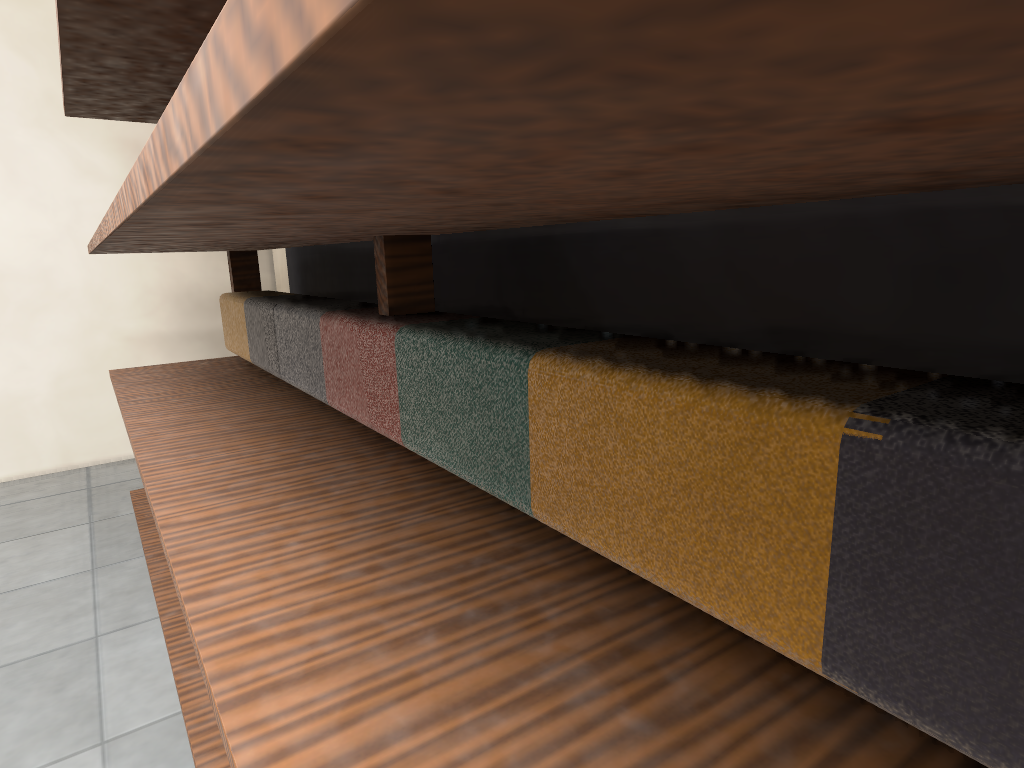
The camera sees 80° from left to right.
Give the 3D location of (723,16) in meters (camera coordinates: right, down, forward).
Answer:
(0.044, -0.077, 0.127)

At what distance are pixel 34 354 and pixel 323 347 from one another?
2.503m

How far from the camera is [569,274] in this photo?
1.289 metres

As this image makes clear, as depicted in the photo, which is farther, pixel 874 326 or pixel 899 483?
pixel 874 326

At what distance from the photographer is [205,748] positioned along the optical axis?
1268mm

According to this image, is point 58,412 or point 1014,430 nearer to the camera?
point 1014,430

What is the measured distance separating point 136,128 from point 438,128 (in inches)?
149.13

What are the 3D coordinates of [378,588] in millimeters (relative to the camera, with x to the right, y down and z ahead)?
(-181, 276, 824)

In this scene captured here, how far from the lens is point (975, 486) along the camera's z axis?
0.426m

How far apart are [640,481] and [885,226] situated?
1.512 ft

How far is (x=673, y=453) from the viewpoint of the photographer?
64.9cm

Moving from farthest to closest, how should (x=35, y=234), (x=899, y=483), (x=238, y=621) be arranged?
(x=35, y=234), (x=238, y=621), (x=899, y=483)

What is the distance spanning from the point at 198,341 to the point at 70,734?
2.501 m

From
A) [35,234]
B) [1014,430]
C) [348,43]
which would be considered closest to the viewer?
[348,43]

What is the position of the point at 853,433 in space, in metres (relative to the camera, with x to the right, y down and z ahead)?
(0.276, 0.040, 0.493)

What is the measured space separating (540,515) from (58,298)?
3349 mm

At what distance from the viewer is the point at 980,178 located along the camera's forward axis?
1.611 ft

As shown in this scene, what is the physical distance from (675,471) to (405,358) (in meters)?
0.657

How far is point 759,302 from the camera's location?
93.7cm

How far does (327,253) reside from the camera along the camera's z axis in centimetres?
249.8

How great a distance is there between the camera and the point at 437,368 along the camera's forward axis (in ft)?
3.497

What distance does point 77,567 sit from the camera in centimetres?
222.3

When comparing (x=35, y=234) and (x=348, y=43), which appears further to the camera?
(x=35, y=234)
